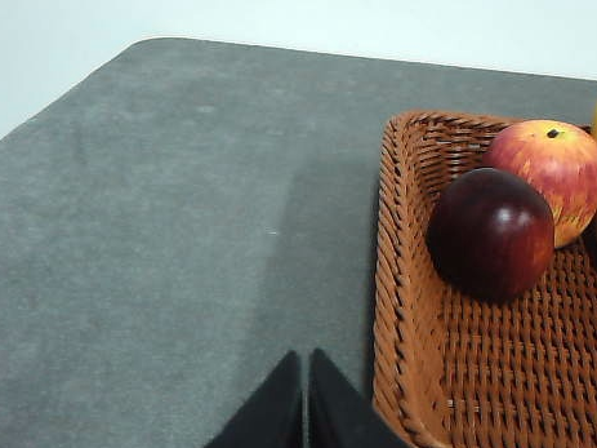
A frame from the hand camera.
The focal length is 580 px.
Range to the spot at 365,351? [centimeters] 28.0 cm
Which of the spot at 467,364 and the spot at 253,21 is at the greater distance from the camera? the spot at 253,21
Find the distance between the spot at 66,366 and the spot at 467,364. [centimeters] 18.2 cm
